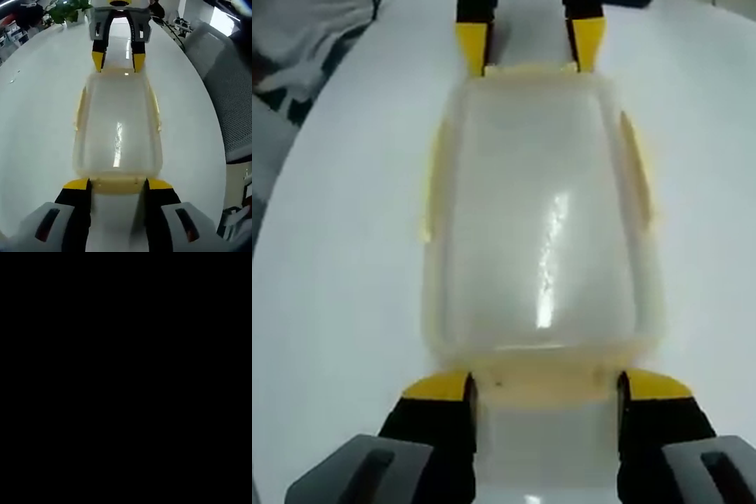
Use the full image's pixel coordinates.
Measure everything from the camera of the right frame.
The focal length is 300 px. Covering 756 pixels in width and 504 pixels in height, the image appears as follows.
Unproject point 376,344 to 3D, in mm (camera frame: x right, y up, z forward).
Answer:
(-67, -48, 139)

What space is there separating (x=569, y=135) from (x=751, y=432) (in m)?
0.207

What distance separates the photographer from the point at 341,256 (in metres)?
0.157

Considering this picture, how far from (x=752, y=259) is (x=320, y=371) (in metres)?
0.258

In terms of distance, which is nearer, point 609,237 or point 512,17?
point 609,237

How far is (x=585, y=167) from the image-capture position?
153 millimetres

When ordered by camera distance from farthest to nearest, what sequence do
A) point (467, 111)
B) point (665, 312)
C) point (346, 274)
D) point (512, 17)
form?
point (512, 17) → point (467, 111) → point (346, 274) → point (665, 312)

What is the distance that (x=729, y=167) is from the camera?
0.479 feet

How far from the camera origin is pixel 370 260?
0.153 meters

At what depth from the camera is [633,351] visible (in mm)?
123

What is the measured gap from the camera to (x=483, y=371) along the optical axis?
121 millimetres

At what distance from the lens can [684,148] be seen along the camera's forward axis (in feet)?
0.503

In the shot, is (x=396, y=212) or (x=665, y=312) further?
(x=396, y=212)

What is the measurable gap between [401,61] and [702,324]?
0.292 metres

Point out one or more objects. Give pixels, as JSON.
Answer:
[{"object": "clear plastic food container", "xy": [540, 215]}]

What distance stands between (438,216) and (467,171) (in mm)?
30

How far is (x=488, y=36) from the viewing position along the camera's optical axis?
6.08 inches

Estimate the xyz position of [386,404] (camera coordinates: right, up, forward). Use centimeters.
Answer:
(-6.2, -7.8, 12.9)
